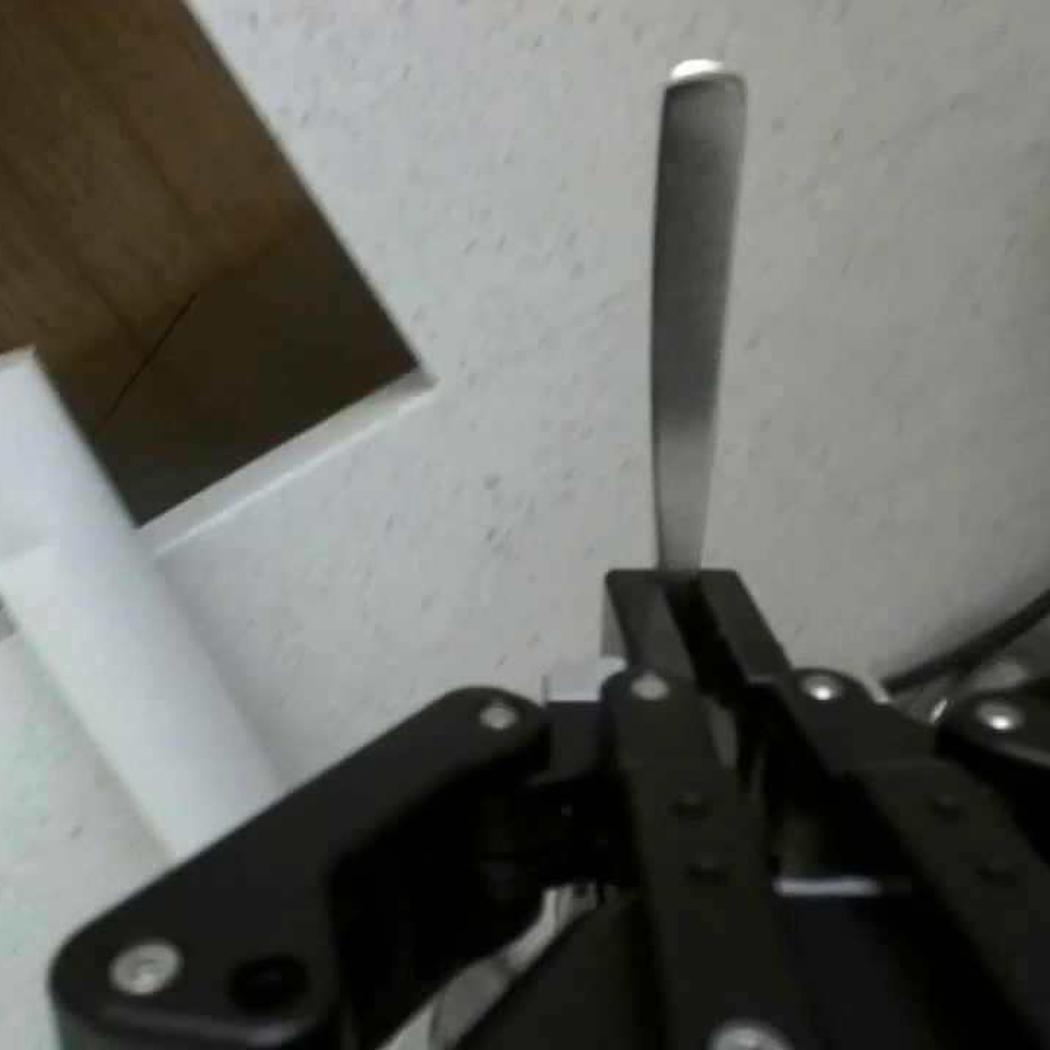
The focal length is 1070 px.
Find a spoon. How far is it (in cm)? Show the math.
Pixel: (694, 292)
Edge pixels: (651, 311), (725, 317)
Size in the image = √((725 − 651)² + (317 − 311)²) = 74 px
True size ≈ 1.3 cm
Distance from the camera = focal length × true size ÷ size in the image = 1070 × 1.3 ÷ 74 = 18.8 cm
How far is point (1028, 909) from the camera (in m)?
0.08
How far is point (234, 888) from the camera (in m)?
0.09
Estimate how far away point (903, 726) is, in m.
0.12
